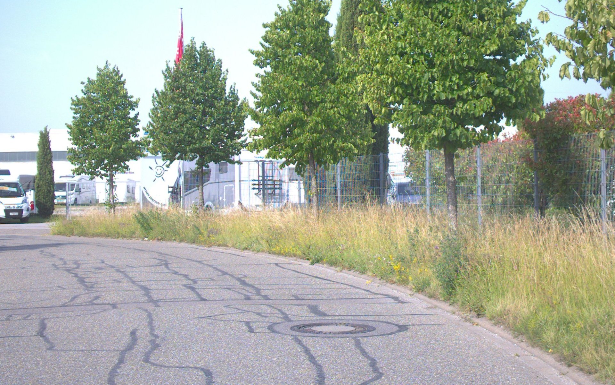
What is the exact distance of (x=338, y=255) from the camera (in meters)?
19.7

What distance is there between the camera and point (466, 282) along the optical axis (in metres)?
12.8

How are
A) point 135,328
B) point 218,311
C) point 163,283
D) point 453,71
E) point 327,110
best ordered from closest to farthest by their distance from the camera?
1. point 135,328
2. point 218,311
3. point 453,71
4. point 163,283
5. point 327,110

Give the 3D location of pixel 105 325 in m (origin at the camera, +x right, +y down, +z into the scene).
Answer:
(-2.08, 1.41, 11.42)

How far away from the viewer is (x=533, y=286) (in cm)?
1102

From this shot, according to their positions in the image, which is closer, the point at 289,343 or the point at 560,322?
the point at 560,322

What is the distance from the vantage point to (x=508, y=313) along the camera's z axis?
10892 mm

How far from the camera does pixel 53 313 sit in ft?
42.4

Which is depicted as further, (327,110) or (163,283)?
(327,110)

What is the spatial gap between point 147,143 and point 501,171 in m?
17.7

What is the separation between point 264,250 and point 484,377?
15828mm

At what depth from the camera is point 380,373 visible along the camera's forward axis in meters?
8.58

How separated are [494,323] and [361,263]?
6.97 metres

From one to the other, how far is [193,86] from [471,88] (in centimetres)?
1643

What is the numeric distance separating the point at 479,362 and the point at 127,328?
393 centimetres

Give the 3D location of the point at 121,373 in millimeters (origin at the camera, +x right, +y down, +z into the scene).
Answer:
(-1447, 1436, 8613)

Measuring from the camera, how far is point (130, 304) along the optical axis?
1347 centimetres

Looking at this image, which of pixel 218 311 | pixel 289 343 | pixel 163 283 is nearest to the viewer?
pixel 289 343

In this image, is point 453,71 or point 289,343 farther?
point 453,71

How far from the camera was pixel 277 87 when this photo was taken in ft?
77.1

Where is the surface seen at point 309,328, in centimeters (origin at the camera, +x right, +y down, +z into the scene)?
(4, 141, 1115)

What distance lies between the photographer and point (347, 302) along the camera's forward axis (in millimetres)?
13709

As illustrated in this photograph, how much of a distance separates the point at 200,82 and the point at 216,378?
2305 centimetres
